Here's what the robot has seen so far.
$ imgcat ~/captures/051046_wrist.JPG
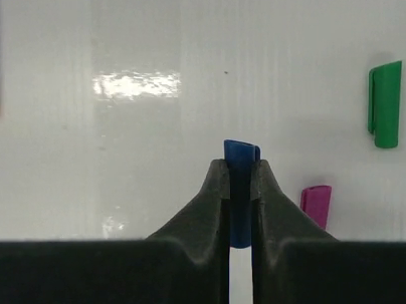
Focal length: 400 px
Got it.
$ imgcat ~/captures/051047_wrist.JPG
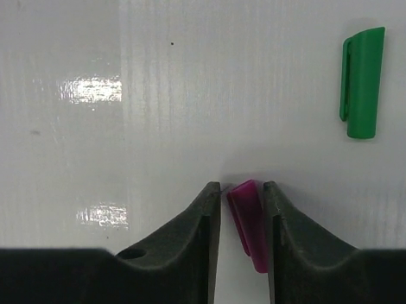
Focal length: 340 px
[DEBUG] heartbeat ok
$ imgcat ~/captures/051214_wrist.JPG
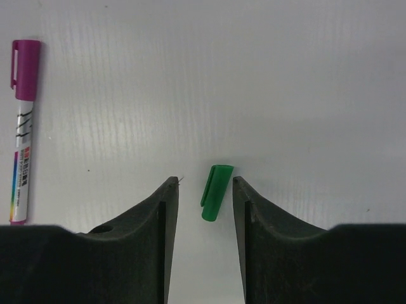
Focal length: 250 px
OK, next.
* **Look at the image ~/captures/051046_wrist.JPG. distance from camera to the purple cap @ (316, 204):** 194 millimetres
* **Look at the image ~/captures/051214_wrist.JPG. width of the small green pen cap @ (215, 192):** 14 millimetres
